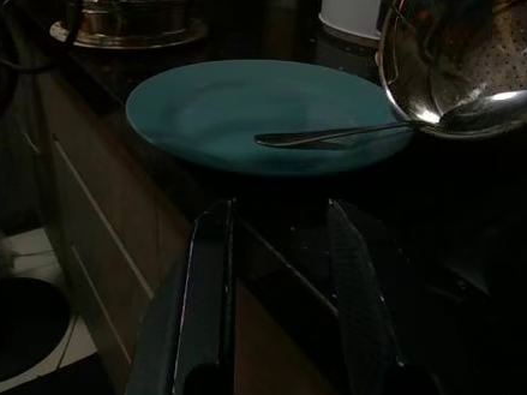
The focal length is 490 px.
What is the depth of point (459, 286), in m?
0.23
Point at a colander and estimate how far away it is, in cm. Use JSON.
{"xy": [510, 7], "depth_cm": 34.1}
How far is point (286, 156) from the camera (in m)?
0.33
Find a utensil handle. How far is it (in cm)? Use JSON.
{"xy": [275, 139], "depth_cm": 34.1}
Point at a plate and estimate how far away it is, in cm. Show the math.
Position in the image: (203, 111)
Endpoints: (129, 118), (394, 118)
Apparent span = 394 − 129 = 265 px
Actual span ≈ 19.9 cm
Depth = focal length × actual span ÷ apparent span = 490 × 19.9 ÷ 265 = 36.8 cm
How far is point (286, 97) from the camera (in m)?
0.43
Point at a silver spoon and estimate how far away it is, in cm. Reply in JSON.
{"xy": [480, 113], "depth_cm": 32.8}
